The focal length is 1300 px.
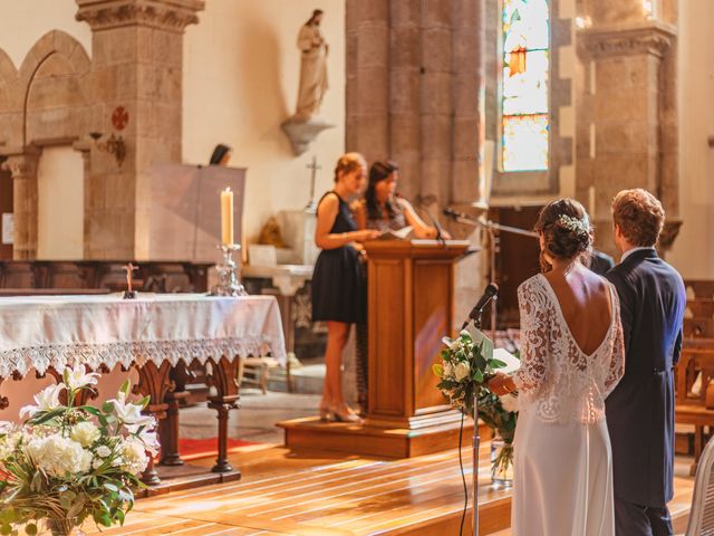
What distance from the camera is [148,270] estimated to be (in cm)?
1073

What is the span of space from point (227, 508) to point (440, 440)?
2047 millimetres

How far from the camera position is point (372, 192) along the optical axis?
7934 mm

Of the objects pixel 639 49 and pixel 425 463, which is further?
pixel 639 49

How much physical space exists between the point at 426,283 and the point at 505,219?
32.6 ft

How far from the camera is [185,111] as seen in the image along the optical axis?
14.1 metres

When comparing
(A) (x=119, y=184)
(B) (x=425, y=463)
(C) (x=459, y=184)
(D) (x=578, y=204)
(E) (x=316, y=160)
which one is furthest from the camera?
(E) (x=316, y=160)

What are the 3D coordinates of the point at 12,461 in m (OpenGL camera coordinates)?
(-0.87, -0.49, -3.30)

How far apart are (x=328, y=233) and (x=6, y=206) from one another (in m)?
8.44

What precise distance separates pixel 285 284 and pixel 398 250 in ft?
22.8

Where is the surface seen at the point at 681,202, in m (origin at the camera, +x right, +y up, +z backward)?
(3.68, 0.74, -14.78)

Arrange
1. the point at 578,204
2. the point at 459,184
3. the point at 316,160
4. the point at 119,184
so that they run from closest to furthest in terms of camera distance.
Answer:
1. the point at 578,204
2. the point at 459,184
3. the point at 119,184
4. the point at 316,160

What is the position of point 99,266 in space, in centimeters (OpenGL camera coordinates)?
(-230, 1, -1164)

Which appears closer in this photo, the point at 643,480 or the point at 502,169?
the point at 643,480

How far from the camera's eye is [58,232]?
14.3 m

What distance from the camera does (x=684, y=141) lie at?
14.9 meters

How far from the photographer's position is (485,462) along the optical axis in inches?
287

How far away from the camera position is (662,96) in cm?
1456

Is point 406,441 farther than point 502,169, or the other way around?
point 502,169

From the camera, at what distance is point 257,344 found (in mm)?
6703

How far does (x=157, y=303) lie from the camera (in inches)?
243

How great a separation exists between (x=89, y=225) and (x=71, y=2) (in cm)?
238

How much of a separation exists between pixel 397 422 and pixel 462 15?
378 centimetres
